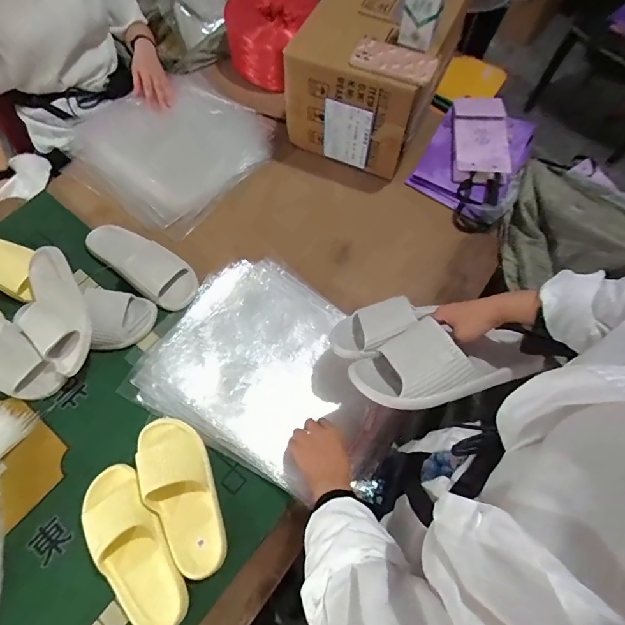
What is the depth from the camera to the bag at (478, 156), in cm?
96.7
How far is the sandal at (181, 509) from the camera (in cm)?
65.4
